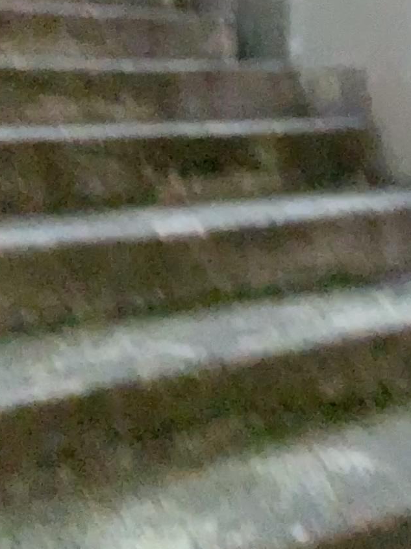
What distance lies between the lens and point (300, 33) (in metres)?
2.82

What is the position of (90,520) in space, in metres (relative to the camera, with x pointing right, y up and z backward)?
(-0.15, -0.32, -1.41)

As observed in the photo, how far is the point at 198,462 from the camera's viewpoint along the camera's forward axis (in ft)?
5.39

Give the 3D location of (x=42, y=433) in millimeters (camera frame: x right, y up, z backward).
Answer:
(-238, -229, -1568)

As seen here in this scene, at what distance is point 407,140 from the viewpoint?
8.14ft

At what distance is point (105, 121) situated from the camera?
2.44 meters

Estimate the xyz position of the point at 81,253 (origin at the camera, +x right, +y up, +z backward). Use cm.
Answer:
(-23, 4, -192)

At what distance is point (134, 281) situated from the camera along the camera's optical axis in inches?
74.8

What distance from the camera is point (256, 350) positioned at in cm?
173

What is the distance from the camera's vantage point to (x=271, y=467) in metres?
1.62

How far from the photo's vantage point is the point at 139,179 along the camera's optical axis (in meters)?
2.30

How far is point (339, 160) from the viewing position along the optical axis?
265cm
